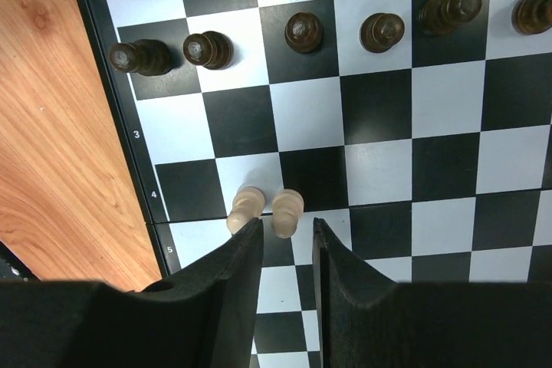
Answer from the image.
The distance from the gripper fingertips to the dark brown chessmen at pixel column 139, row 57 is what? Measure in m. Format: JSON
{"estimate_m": 0.091}
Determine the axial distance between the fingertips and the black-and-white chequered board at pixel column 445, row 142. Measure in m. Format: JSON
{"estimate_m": 0.033}
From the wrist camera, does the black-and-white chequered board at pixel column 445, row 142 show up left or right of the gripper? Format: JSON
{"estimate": "right"}
